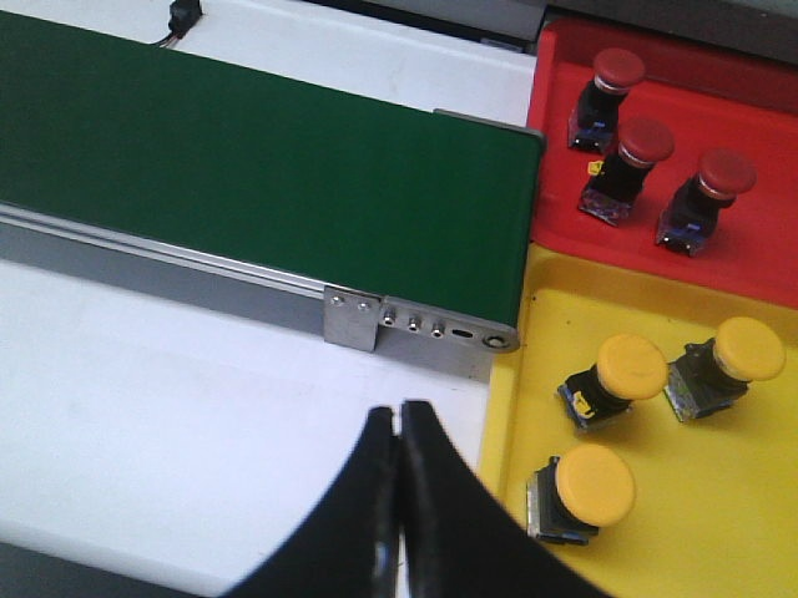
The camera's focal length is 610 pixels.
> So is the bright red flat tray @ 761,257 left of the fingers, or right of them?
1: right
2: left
1: right
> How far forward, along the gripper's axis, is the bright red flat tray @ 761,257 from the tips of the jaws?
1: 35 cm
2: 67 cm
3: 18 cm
1: 35 cm
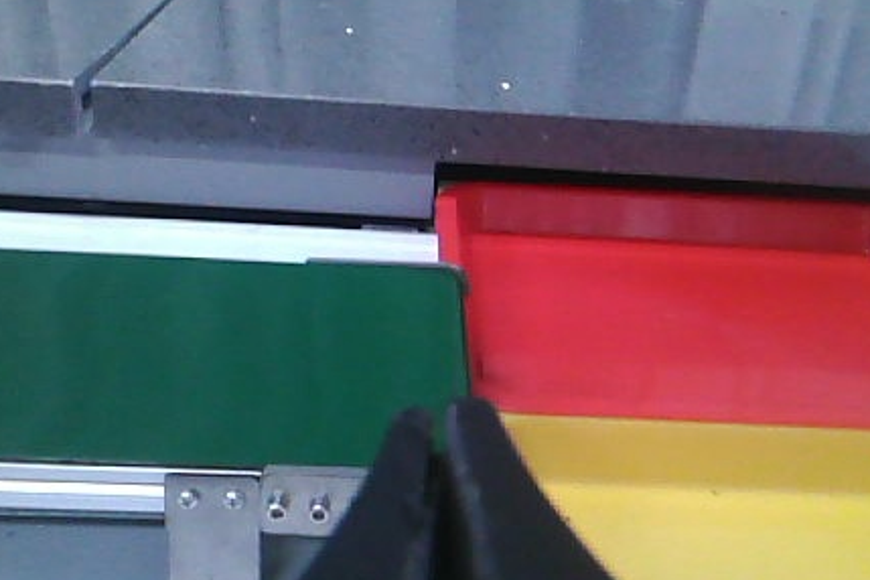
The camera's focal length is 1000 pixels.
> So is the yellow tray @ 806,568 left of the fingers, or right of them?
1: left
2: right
2: right
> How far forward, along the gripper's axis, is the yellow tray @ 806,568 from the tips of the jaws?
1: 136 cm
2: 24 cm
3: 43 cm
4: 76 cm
2: 24 cm
